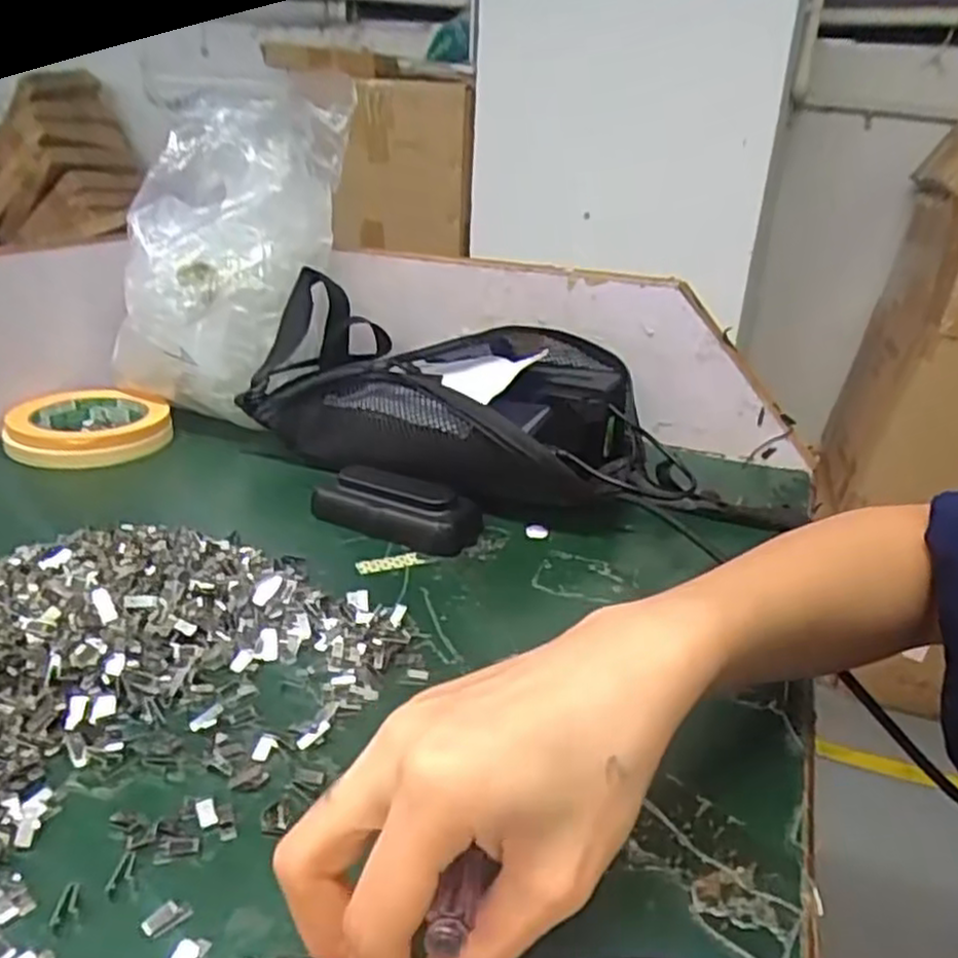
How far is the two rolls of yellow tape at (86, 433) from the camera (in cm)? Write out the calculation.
Endpoints: (0, 437), (173, 424)
True size ≈ 13.1 cm
Size in pixels = sqrt((173 - 0)^2 + (437 - 424)^2) = 173 px
Focal length ≈ 770 px
Distance = focal length * true size / size in pixels = 770 * 13.1 / 173 = 58.3 cm
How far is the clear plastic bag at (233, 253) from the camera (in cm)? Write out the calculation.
Endpoints: (307, 75), (194, 411)
True size ≈ 27.1 cm
Size in pixels = sqrt((307 - 194)^2 + (411 - 75)^2) = 354 px
Distance = focal length * true size / size in pixels = 770 * 27.1 / 354 = 58.9 cm
